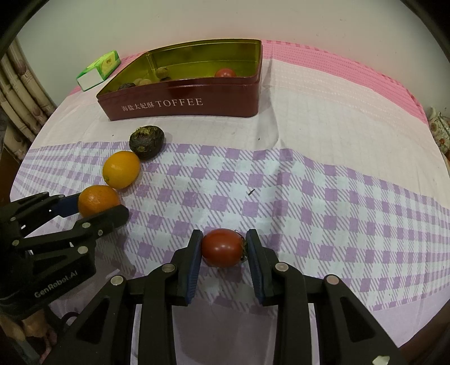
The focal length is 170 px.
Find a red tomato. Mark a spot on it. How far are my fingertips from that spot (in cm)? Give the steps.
Where the fingertips would meet: at (225, 238), depth ≈ 12.9 cm
Red tomato: at (222, 247), depth ≈ 10.5 cm
Forward = object depth - fingertip depth = 10.5 - 12.9 = -2.4 cm
Right of the fingertips ≈ -0.2 cm
Down from the fingertips ≈ -0.1 cm
Distance = sqrt(forward^2 + right^2 + down^2) = sqrt((-2.4)^2 + (-0.2)^2 + (-0.1)^2) = 2.4 cm
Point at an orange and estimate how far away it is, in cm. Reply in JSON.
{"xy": [98, 201], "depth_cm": 11.7}
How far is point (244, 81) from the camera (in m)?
0.144
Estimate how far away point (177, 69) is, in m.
0.268
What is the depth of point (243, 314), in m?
0.102
